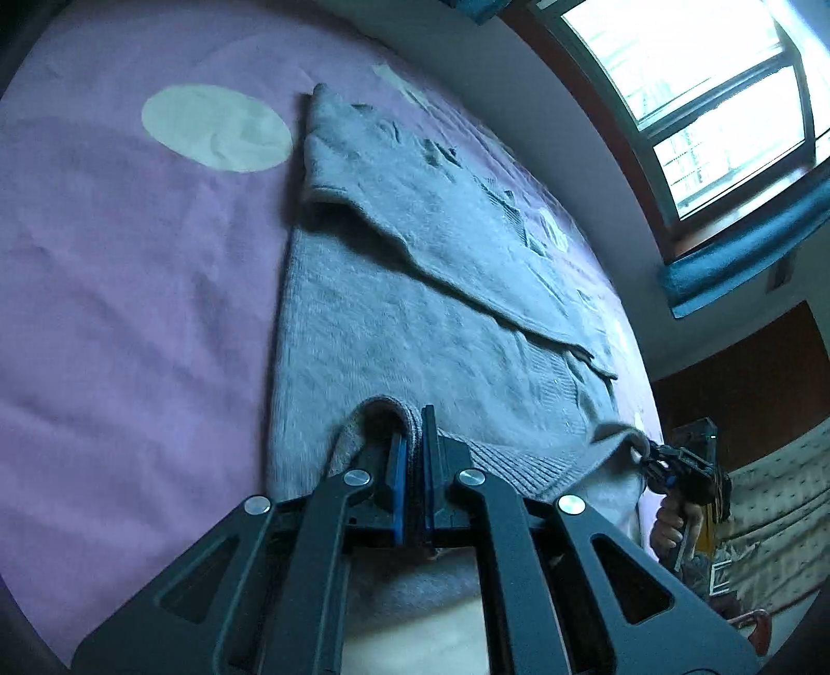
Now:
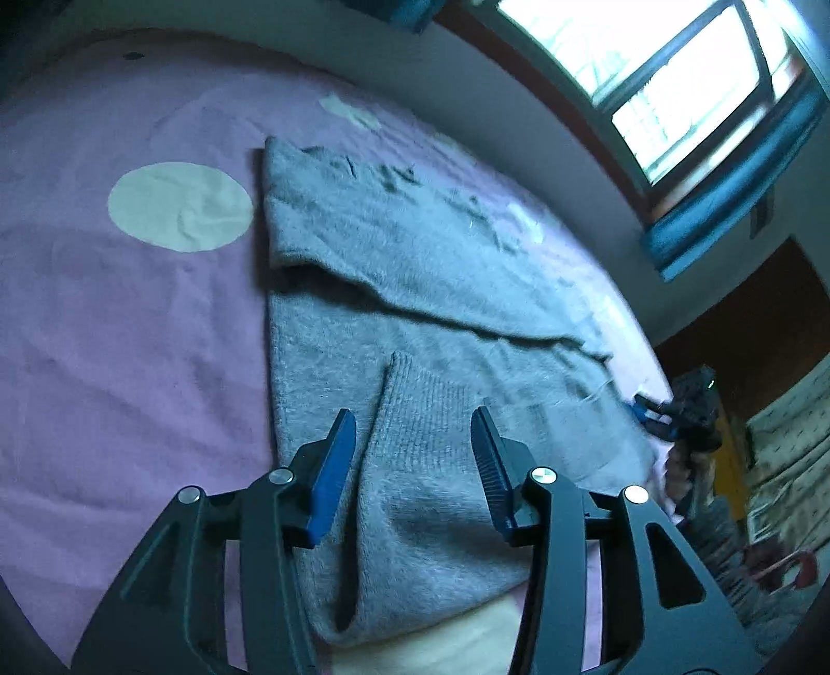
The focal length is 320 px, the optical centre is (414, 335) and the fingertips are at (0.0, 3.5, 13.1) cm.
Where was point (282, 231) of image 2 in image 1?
[321, 168]
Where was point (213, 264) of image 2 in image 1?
[240, 186]
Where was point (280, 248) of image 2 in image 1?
[316, 183]
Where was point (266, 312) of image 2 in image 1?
[288, 244]
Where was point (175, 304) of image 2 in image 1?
[191, 216]
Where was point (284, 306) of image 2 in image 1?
[308, 242]
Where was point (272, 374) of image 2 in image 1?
[282, 308]
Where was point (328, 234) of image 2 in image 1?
[366, 185]
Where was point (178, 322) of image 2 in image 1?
[190, 234]
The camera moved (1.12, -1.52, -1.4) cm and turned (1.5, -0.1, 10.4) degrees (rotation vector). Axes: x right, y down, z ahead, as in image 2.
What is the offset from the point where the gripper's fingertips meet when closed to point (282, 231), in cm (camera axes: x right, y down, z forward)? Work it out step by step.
In image 1: (321, 168)
Lens distortion: too large to triangulate
Depth ≈ 17.0 cm
Right of the camera ≈ -7.7 cm
Down from the camera ≈ -6.1 cm
From the fingertips = (right, down, depth) − fingertips = (-7.7, -6.1, 17.0) − (0.0, 3.5, 13.1) = (-7.7, -9.6, 3.9) cm
Is that point where the fingertips would close? no
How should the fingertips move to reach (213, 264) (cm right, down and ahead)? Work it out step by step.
In image 1: (240, 186)
Lens distortion: too large to triangulate
Depth ≈ 14.2 cm
Right of the camera ≈ -10.6 cm
Down from the camera ≈ -3.8 cm
From the fingertips = (right, down, depth) − fingertips = (-10.6, -3.8, 14.2) − (0.0, 3.5, 13.1) = (-10.6, -7.3, 1.1) cm
Is that point where the fingertips would close? no
